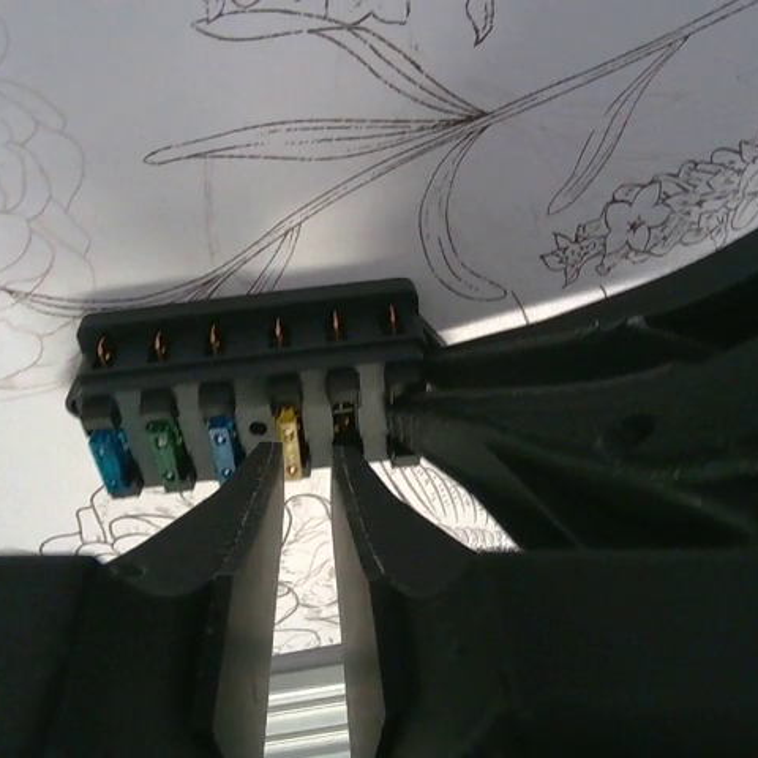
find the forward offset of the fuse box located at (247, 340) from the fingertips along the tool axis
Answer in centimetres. The fuse box located at (247, 340) is 3 centimetres ahead.
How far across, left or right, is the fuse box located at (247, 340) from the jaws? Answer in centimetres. Estimate: 1 centimetre left.
